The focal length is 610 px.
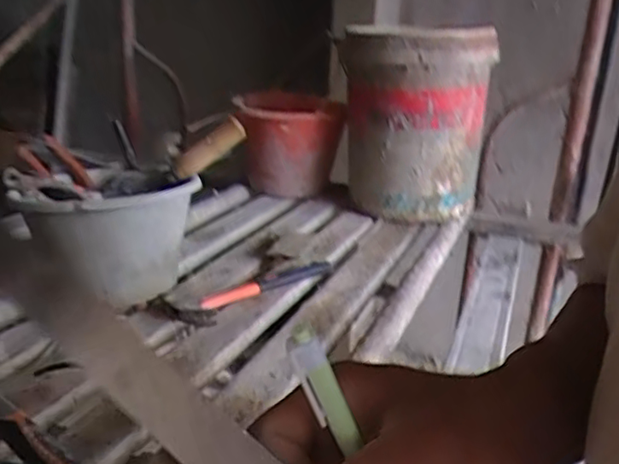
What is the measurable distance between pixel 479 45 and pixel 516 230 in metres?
0.434

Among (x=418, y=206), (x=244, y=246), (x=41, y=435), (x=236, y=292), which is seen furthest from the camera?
(x=418, y=206)

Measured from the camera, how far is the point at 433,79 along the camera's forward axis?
109.4 centimetres

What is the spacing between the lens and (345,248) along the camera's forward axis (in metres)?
1.081

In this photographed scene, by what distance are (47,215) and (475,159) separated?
0.814m

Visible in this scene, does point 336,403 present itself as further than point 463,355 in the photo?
No

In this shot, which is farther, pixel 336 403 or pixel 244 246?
pixel 244 246

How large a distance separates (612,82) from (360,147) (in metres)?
0.661

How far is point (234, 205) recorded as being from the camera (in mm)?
1288

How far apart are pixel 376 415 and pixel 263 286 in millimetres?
640

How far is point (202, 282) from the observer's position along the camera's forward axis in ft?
3.003

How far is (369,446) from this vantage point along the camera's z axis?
22.8cm

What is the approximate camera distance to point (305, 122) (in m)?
1.194

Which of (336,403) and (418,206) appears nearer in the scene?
(336,403)

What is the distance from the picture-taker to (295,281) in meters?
0.912

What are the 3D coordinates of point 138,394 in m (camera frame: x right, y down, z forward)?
(-0.071, 0.068, 0.254)

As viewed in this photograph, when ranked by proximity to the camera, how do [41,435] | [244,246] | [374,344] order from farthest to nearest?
[244,246], [374,344], [41,435]

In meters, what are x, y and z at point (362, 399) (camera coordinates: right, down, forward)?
(0.021, 0.068, 0.247)

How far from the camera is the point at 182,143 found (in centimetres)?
191.3

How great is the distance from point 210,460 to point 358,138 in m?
1.000

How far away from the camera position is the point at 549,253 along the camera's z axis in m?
1.440

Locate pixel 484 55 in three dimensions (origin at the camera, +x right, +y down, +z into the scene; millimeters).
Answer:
(322, -324, 1122)

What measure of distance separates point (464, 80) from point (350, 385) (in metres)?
0.970
